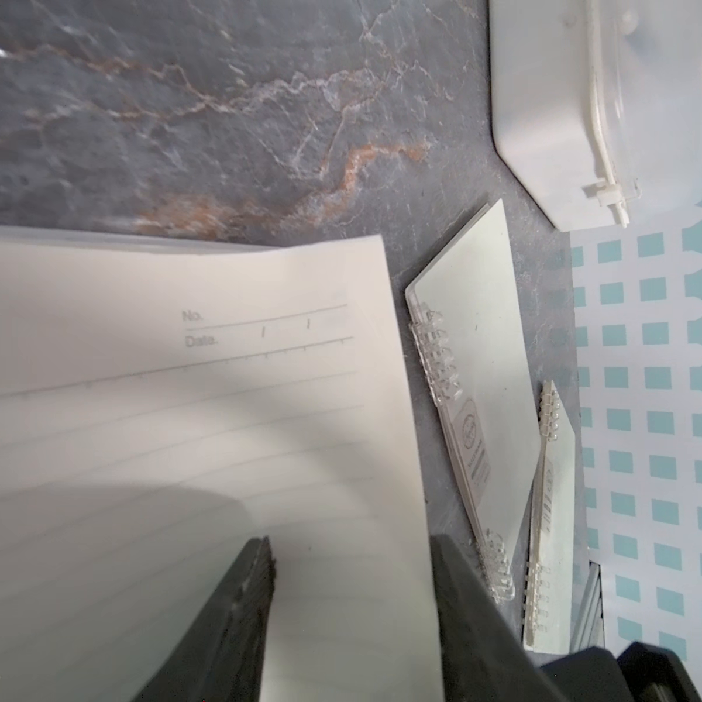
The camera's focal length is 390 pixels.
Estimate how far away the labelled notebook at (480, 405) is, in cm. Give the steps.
Physical size: about 21.6 cm
Opposite edges: (452, 239), (514, 596)
Size in pixels = sqrt((514 - 452)^2 + (596 - 239)^2) = 362 px
Distance from the camera = focal length * physical size / size in pixels = 390 * 21.6 / 362 = 23.3 cm
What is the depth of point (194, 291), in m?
0.104
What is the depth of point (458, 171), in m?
0.248
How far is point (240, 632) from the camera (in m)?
0.072
